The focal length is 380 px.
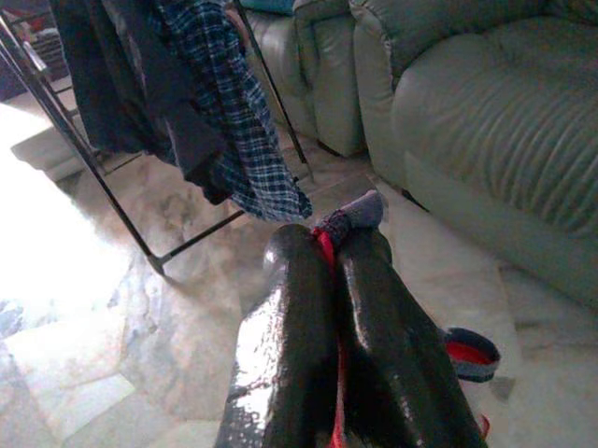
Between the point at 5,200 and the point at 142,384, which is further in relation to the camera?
the point at 5,200

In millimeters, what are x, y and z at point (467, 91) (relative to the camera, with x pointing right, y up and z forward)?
(310, 244, 695)

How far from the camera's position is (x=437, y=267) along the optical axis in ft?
2.89

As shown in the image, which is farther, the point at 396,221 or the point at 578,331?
the point at 396,221

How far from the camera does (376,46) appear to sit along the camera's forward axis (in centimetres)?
79.3

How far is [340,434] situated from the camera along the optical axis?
69mm

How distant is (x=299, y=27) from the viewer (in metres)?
0.96

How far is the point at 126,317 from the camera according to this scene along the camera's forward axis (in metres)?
0.88

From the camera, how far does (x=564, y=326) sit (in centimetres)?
76.6

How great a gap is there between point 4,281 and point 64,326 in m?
0.29

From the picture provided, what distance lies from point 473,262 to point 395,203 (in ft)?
0.83

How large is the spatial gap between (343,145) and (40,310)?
90.5 cm

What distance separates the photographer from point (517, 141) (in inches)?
24.13

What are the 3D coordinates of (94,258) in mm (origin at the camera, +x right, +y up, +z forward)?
(-567, -100, 1029)

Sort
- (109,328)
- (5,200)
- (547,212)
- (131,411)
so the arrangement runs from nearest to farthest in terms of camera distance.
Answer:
(547,212), (131,411), (109,328), (5,200)

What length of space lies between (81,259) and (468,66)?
106.5 centimetres

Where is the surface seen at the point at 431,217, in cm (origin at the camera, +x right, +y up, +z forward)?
(33.8, 1.3, 97.5)

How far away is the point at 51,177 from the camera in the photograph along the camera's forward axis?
1303 mm

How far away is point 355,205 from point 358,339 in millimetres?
36

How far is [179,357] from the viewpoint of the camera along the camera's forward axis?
0.81m

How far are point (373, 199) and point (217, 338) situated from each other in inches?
31.91

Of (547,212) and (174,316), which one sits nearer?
(547,212)

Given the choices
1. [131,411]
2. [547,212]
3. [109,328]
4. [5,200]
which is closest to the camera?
[547,212]
